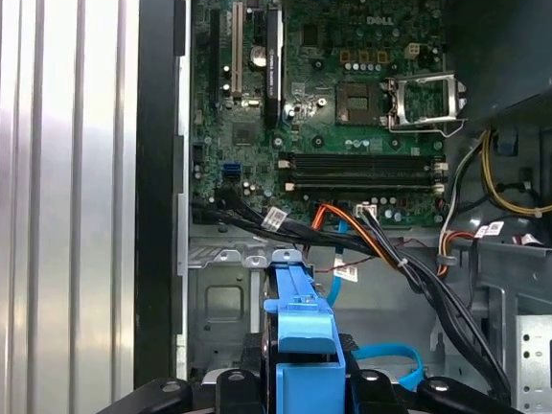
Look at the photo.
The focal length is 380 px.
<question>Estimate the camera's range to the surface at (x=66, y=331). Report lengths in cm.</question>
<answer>36.4 cm from the camera.</answer>
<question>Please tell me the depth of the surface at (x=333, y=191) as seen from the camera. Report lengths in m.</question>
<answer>Maybe 0.357 m.</answer>
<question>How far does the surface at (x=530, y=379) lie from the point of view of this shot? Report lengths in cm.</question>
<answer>Around 22.3 cm.</answer>
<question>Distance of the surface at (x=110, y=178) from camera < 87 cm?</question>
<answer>Yep</answer>
